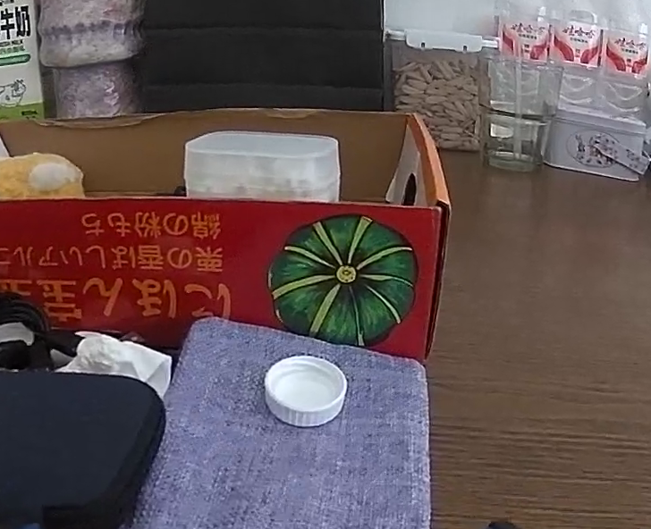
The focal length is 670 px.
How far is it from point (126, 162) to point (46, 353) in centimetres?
26.5

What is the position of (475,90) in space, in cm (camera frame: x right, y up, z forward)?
(15.6, 18.3, 66.4)

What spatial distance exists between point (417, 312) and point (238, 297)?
7.3cm

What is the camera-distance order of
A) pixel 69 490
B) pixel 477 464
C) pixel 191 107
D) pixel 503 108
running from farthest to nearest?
1. pixel 191 107
2. pixel 503 108
3. pixel 477 464
4. pixel 69 490

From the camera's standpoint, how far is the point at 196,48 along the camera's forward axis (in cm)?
67.8

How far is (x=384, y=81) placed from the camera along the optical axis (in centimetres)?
66.8

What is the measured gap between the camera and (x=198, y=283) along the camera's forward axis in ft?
0.882

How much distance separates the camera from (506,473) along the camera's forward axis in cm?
21.6

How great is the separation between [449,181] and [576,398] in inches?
13.32

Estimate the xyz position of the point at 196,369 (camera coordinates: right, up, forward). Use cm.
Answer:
(-4.9, -3.9, 24.7)

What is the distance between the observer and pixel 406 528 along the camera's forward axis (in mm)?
182

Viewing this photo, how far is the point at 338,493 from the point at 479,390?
91 mm

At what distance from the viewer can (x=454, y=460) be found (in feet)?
0.730

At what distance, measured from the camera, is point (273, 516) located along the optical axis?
0.603 ft

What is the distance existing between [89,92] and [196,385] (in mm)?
577

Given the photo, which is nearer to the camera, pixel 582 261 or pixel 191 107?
pixel 582 261

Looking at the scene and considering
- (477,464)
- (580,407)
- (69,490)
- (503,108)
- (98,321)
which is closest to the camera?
(69,490)

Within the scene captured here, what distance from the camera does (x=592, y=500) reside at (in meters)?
0.202

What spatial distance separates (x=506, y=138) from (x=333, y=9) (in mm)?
214

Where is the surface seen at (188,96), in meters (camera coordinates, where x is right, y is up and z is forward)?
(-0.144, 0.185, 0.694)

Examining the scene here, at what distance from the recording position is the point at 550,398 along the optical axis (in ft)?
0.856

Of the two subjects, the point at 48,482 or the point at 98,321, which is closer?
the point at 48,482
